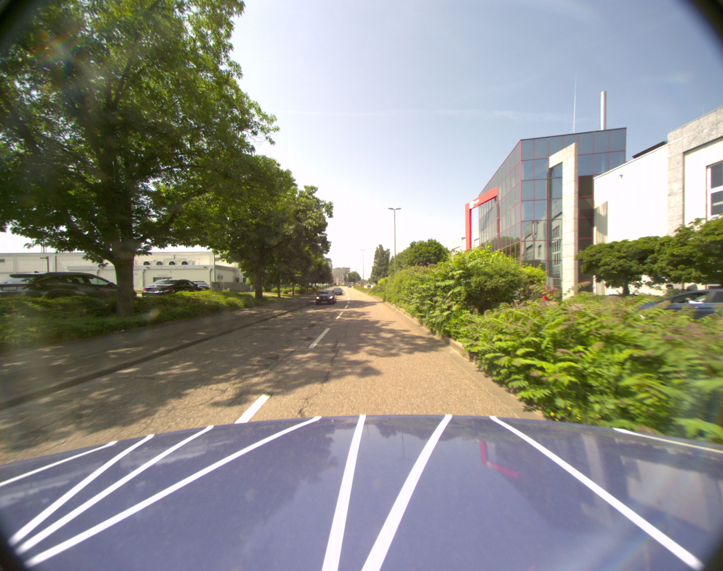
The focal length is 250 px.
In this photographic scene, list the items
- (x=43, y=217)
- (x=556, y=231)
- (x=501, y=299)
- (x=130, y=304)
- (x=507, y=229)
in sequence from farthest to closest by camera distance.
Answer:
1. (x=507, y=229)
2. (x=556, y=231)
3. (x=130, y=304)
4. (x=43, y=217)
5. (x=501, y=299)

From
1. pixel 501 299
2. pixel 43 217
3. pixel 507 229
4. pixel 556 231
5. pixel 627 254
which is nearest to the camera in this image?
pixel 501 299

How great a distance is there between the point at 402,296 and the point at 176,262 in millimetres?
38392

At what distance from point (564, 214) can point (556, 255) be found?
177 inches

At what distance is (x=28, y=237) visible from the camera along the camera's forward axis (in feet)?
25.2

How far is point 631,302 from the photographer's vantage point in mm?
16796

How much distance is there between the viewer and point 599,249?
62.3 feet

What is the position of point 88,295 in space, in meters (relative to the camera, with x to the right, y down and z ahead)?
(-11.80, 0.33, 10.90)

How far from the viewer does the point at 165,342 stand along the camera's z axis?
303 inches

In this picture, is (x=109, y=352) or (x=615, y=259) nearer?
(x=109, y=352)

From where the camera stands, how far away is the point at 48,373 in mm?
4984

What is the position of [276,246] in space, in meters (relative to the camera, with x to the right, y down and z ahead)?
(-7.82, -3.78, 23.09)

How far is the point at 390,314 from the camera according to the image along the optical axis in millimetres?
14058

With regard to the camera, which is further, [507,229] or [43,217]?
[507,229]

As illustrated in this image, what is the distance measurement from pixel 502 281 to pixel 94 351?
10460mm

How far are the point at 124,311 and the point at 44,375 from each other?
580cm

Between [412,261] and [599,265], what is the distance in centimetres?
4025

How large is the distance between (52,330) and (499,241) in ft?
134

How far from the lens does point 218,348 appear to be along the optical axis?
7386 mm

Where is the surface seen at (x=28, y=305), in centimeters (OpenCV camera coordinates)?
(-1048, 54, 796)

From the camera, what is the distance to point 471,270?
20.7 feet

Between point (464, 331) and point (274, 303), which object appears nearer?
point (464, 331)

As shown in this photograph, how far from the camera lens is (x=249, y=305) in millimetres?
17795
